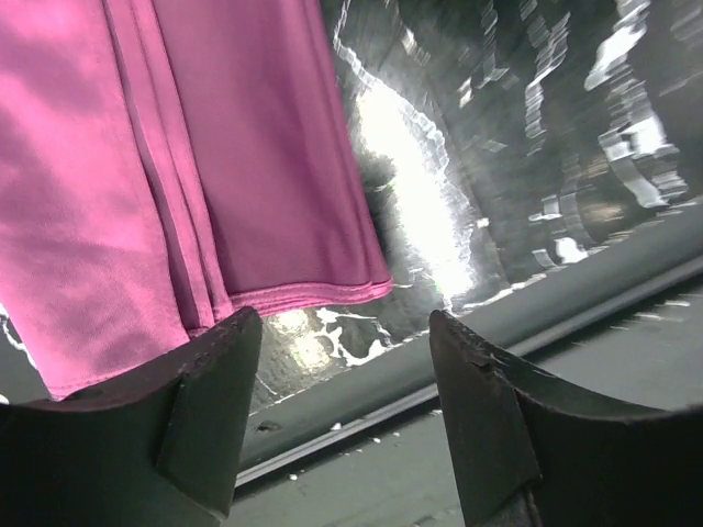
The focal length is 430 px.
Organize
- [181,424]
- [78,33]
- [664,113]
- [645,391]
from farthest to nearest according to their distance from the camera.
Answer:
[645,391] > [664,113] > [78,33] > [181,424]

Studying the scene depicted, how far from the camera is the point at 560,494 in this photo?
6.3 cm

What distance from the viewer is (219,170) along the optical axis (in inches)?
6.65

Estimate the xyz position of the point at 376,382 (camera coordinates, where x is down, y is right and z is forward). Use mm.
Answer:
(57, 11, 213)

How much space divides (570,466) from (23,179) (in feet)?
0.68

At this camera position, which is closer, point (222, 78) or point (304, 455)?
point (222, 78)

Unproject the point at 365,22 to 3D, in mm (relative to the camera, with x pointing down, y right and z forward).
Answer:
(-92, 5, 160)

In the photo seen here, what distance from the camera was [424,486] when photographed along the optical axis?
0.23 meters

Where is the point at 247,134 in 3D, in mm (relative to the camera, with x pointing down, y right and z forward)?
(-51, -41, 165)

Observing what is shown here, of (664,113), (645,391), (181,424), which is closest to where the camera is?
(181,424)

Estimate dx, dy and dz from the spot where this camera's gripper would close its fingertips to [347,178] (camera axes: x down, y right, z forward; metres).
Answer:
(-0.055, 0.000, 0.023)

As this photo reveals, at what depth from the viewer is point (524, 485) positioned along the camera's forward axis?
7.4 centimetres

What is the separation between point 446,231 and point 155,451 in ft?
0.48

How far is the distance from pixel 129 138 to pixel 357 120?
0.09 meters

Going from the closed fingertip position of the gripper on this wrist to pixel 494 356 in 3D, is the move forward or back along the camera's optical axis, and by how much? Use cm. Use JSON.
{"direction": "back", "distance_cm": 4.6}

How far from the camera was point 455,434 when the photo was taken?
0.394 ft

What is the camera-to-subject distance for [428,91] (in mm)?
169

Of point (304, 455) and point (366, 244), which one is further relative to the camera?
point (304, 455)

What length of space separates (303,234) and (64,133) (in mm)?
99

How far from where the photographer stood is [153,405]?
0.229 ft

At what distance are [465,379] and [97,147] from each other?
0.16m

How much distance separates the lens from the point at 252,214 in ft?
0.57

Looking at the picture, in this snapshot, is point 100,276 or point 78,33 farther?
point 100,276

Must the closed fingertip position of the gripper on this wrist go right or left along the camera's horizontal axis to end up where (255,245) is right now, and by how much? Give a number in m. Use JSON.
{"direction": "left", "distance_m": 0.039}

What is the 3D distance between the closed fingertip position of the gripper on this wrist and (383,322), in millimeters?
54

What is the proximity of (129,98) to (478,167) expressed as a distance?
140 millimetres

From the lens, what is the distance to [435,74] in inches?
6.57
